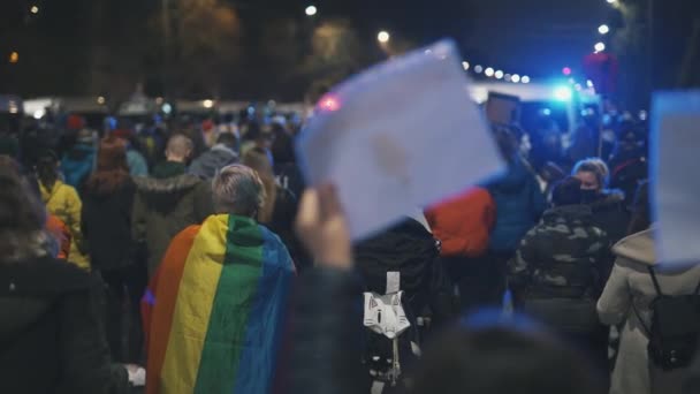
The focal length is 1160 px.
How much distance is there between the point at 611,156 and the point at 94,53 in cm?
4173

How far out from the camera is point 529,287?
7188 millimetres

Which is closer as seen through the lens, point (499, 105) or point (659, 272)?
point (659, 272)

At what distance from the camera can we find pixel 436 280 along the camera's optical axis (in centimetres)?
662

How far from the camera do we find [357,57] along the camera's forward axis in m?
66.1

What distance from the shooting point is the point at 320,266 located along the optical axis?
2.62 meters

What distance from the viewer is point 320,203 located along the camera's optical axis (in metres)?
2.55

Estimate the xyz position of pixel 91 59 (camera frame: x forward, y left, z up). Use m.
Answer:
(51.53, 11.49, 6.12)

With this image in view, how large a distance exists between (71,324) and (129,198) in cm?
544

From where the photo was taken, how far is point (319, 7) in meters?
66.8

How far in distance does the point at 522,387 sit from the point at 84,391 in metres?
2.44

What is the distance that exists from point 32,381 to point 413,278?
298 cm

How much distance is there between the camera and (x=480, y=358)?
1.99 metres

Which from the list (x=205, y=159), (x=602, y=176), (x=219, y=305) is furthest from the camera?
(x=205, y=159)

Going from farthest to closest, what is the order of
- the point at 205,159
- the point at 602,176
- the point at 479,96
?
the point at 479,96 → the point at 205,159 → the point at 602,176

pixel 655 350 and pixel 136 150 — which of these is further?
pixel 136 150

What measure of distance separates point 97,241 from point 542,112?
1415cm

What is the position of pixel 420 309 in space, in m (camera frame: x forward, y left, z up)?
(6.61, -0.40, -0.64)

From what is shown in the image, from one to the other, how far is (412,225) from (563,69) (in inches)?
749

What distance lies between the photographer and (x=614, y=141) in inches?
647

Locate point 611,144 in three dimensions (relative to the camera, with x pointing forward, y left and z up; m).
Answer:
(16.33, -3.69, 0.74)

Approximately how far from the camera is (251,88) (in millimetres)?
61188

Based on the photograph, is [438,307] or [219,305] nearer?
[219,305]
